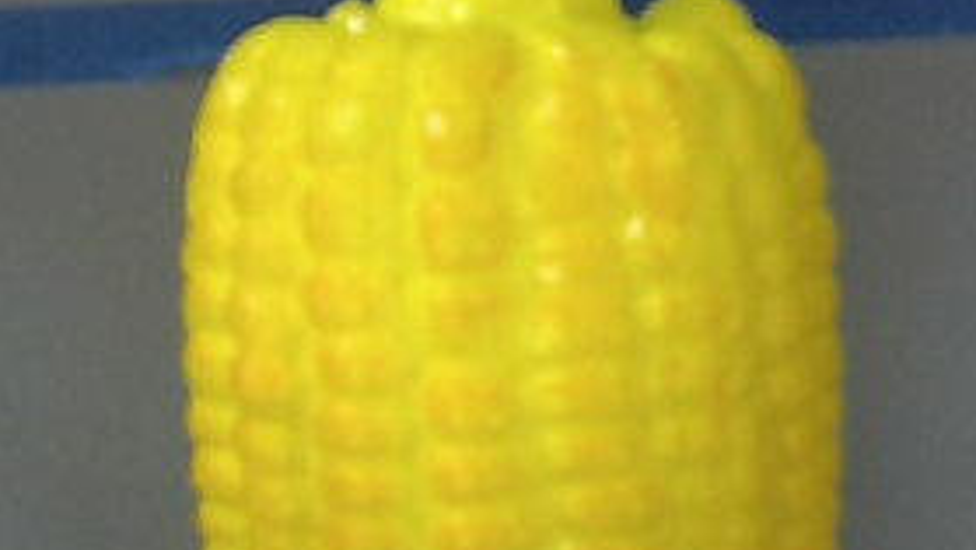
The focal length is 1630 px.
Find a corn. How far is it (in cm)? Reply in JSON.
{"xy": [512, 355], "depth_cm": 10.6}
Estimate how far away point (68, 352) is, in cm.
20.4
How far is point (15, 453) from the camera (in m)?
0.205
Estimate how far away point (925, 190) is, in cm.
20.4
